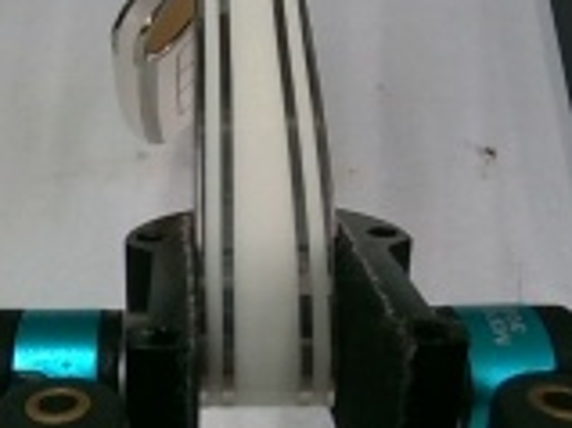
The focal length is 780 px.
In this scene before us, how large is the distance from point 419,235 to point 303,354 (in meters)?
0.187

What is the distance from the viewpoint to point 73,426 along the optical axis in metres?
0.063

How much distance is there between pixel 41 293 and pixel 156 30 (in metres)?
0.102

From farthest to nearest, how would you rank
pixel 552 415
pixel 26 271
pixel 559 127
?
1. pixel 559 127
2. pixel 26 271
3. pixel 552 415

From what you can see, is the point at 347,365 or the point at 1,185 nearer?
the point at 347,365

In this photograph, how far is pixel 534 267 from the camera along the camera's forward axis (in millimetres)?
267

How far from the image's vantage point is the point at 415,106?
28.7 centimetres

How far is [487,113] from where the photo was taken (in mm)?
292

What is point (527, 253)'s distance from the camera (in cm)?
26.8

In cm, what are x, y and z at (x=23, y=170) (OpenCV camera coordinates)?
(-8.6, -1.4, 24.7)

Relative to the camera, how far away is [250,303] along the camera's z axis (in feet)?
0.258

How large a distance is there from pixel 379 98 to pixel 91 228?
0.113m

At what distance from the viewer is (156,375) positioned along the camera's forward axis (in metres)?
0.072

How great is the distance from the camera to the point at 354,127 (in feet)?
0.914

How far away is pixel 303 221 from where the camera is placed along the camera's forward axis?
81 mm

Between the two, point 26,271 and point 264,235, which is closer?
point 264,235

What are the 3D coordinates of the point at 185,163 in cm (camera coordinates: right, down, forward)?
(-3.4, -1.7, 25.9)

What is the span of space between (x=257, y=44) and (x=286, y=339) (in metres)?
0.035

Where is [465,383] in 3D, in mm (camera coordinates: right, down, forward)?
(17, 16, 76)

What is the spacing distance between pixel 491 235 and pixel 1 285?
0.159 metres

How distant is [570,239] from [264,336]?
8.55 inches

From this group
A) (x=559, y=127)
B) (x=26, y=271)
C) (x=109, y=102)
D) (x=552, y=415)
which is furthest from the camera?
(x=559, y=127)
